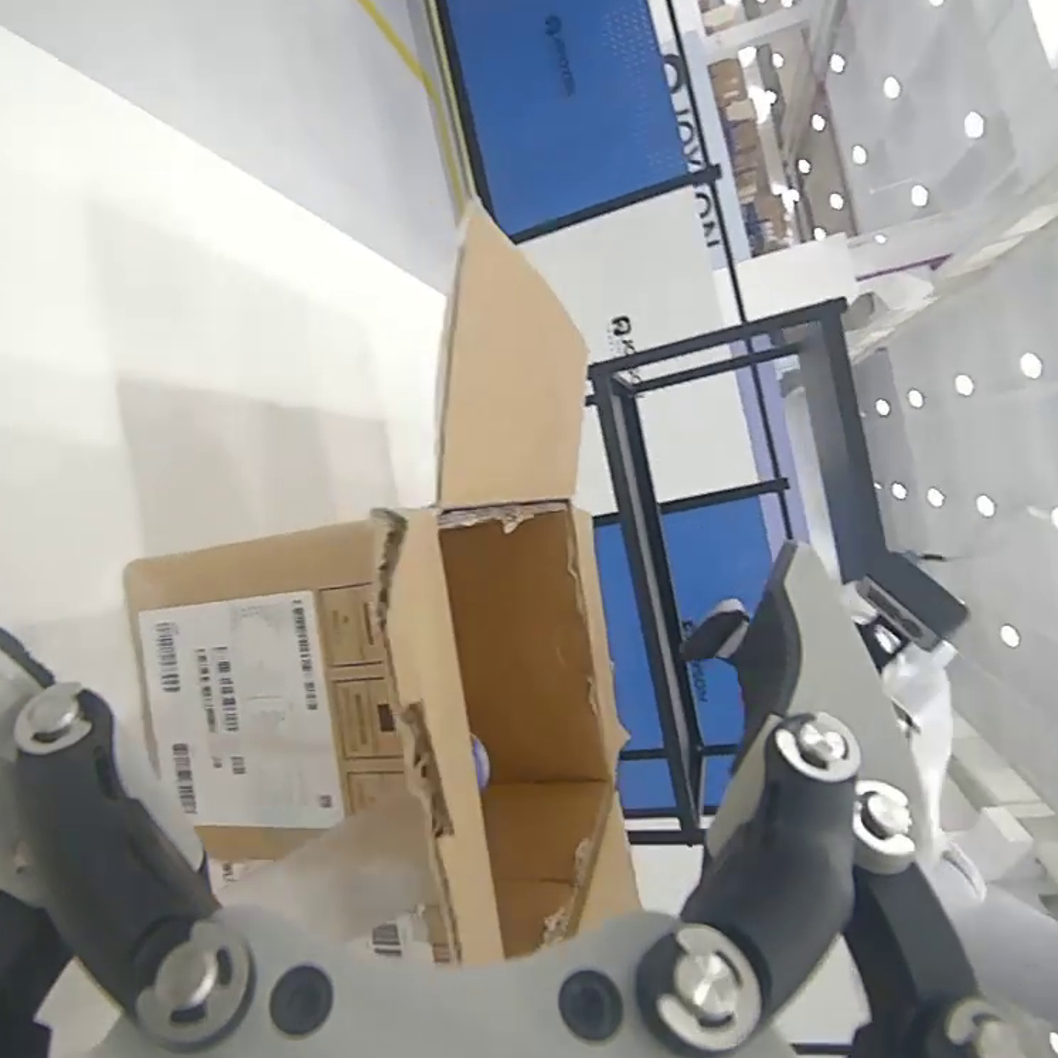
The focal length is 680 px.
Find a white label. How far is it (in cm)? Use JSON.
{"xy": [240, 706], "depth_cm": 30.0}
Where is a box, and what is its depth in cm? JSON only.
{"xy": [315, 669], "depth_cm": 28.8}
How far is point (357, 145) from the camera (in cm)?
225.4
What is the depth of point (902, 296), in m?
4.569
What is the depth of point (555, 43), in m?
3.105
